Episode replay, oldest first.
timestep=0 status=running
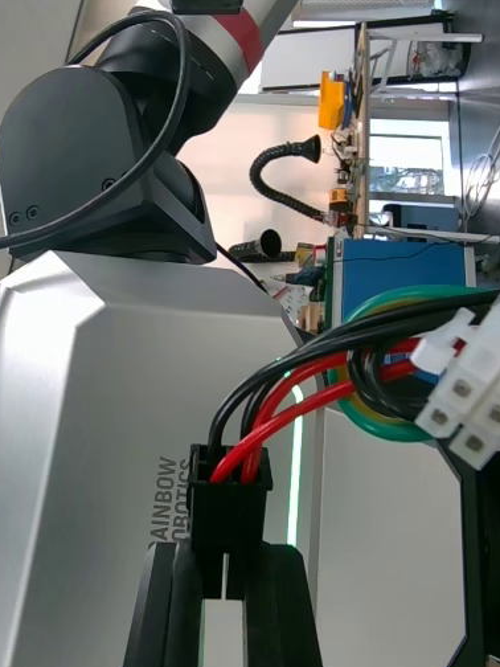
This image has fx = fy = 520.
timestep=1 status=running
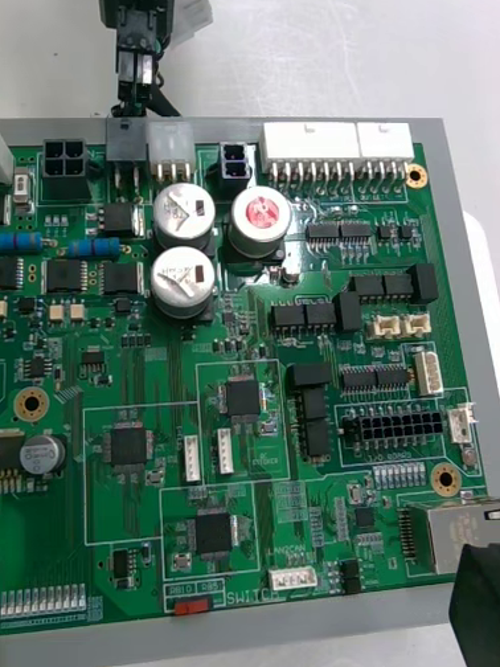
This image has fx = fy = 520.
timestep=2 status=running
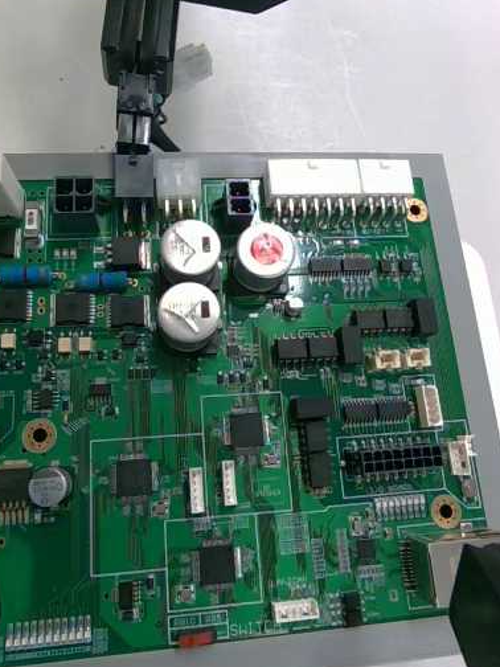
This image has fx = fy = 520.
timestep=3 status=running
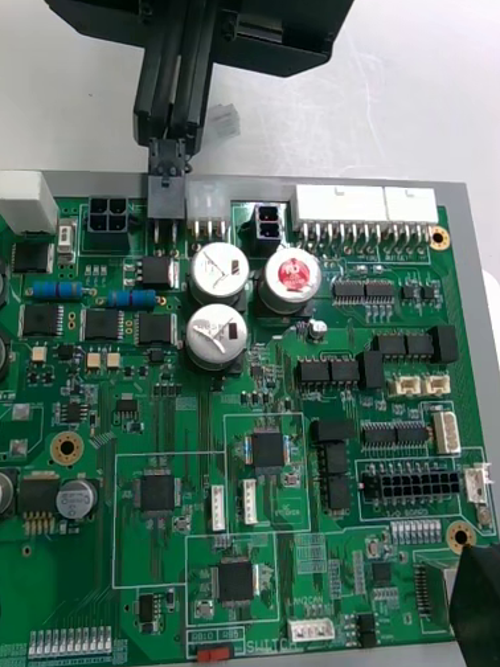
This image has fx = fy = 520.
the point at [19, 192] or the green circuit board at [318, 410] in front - the point at [19, 192]
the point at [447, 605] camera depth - 147 mm
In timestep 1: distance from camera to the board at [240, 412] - 150 mm
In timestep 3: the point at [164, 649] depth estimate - 143 mm
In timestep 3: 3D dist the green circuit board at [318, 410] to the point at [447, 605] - 63 mm
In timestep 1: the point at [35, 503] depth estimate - 139 mm
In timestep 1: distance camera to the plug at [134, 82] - 154 mm
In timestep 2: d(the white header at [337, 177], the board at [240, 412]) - 82 mm
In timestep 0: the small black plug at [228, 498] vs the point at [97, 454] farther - the point at [97, 454]
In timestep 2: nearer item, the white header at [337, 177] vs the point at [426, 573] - the point at [426, 573]
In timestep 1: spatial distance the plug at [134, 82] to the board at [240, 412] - 104 mm
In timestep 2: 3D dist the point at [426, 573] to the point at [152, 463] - 81 mm
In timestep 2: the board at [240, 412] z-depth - 156 mm
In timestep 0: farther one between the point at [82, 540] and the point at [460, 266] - the point at [460, 266]
